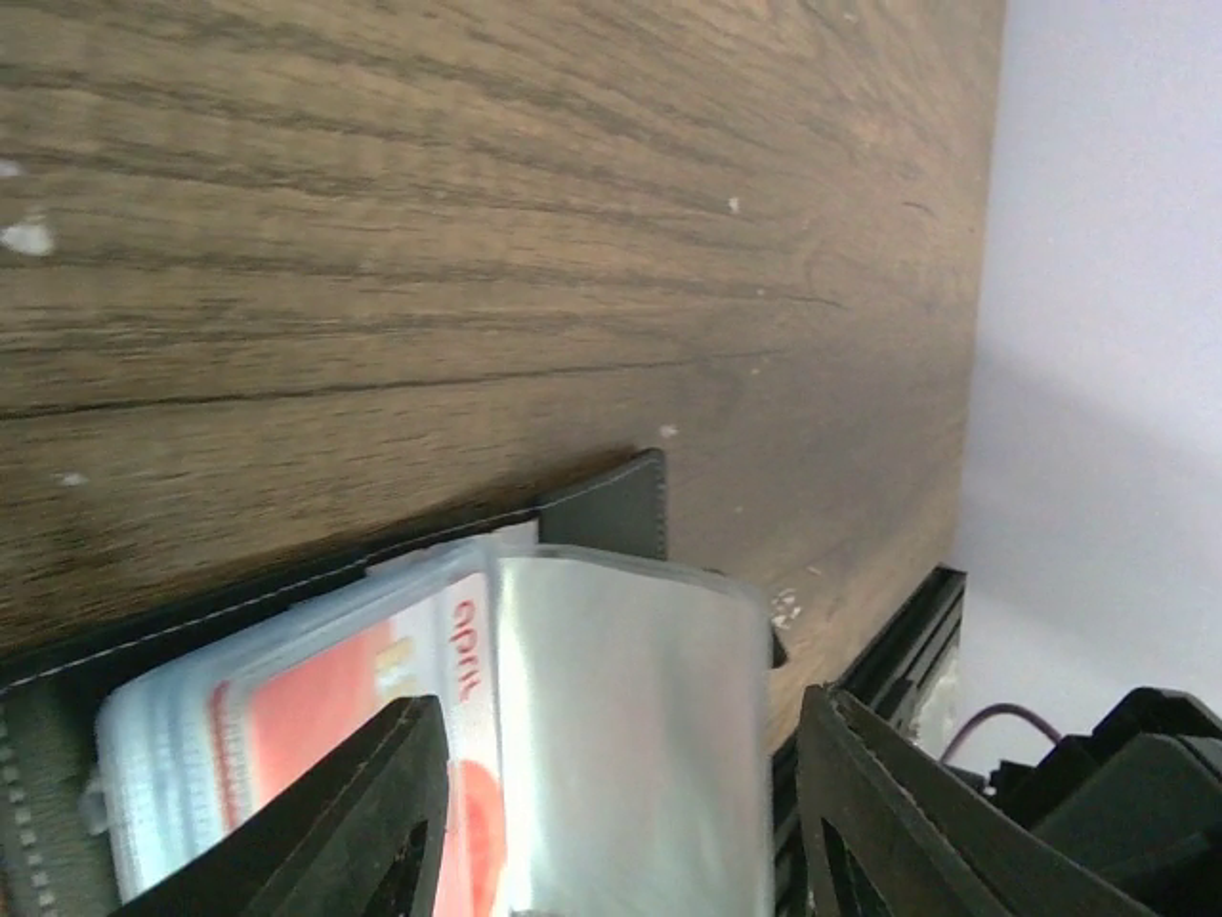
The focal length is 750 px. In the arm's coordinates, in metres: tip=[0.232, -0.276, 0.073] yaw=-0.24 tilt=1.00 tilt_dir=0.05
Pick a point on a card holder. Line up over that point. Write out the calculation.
Card holder: pixel (58, 686)
Going straight down, the gripper lands at: (371, 648)
Error right in the image ≈ -0.039 m
Error up in the image ≈ 0.006 m, after correcting for the viewing angle (in raw pixels, the point is below the landing spot)
Image right, in the arm's axes = (cos(yaw), sin(yaw)) = (cos(-0.24), sin(-0.24)) = (0.971, -0.238)
Image up, in the arm's axes = (-sin(yaw), cos(yaw)) = (0.238, 0.971)
Move = error right * image right + error up * image up = -0.039 * (0.971, -0.238) + 0.006 * (0.238, 0.971) = (-0.036, 0.015) m
New position = tip + move = (0.232, -0.276) + (-0.036, 0.015) = (0.196, -0.261) m
Distance to move = sqrt((-0.036)^2 + 0.015^2) = 0.039 m
Lined up already (within 0.02 m)? 0.039 >= 0.02, so no
